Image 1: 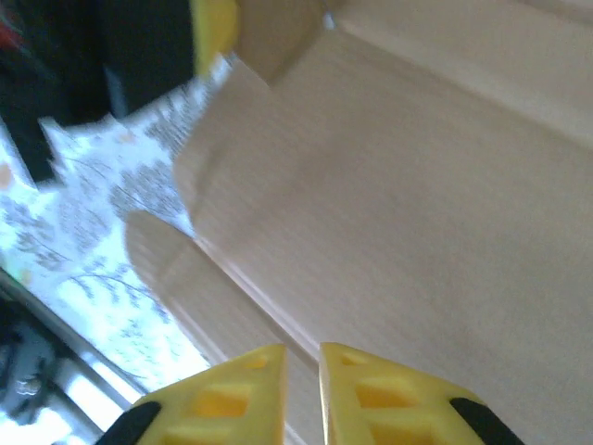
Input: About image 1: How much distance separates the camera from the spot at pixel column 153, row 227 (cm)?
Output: It's roughly 25.4 centimetres from the lens.
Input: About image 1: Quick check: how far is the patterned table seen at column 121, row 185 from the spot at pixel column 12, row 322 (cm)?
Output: My estimate is 14.6 centimetres.
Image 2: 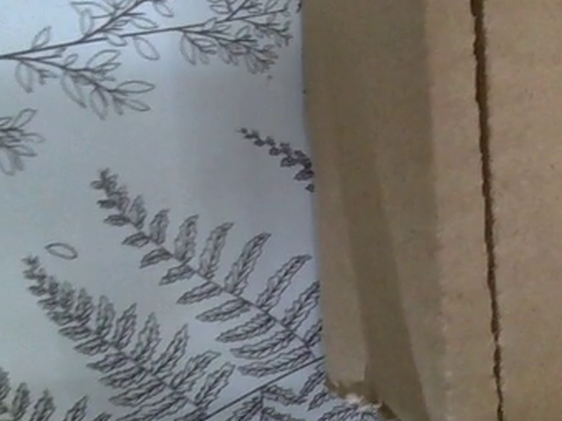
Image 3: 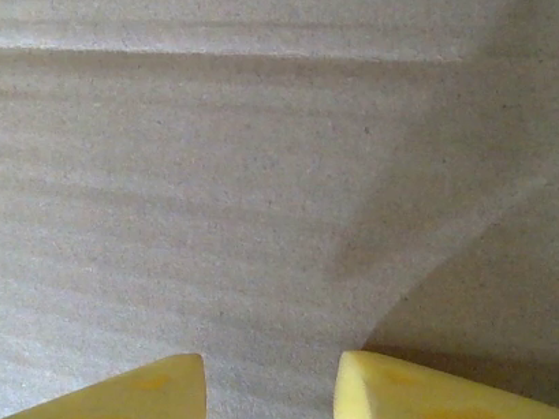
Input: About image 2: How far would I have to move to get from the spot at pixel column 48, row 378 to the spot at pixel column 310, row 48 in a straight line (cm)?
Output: approx 8.0 centimetres
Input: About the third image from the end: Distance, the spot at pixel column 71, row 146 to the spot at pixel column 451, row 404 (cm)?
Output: Just about 33.5 centimetres.
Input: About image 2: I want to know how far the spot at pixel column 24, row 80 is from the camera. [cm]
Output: Approximately 12.0 centimetres.
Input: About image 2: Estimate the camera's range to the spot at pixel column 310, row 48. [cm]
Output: It's roughly 13.2 centimetres from the lens.
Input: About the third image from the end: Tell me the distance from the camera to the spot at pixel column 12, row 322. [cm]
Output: Approximately 28.8 centimetres.
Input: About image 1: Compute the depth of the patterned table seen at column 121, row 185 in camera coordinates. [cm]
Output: 27.1 centimetres from the camera.
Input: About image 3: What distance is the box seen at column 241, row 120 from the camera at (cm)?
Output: Estimated at 9.1 centimetres.
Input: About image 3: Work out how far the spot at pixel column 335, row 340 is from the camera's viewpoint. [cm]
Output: The depth is 9.4 centimetres.
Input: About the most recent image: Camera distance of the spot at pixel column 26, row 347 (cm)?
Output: Roughly 11.9 centimetres.
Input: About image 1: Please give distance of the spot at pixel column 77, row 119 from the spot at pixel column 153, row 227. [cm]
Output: Estimated: 12.9 centimetres.
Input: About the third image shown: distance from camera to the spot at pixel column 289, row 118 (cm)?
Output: Looks like 8.9 centimetres.
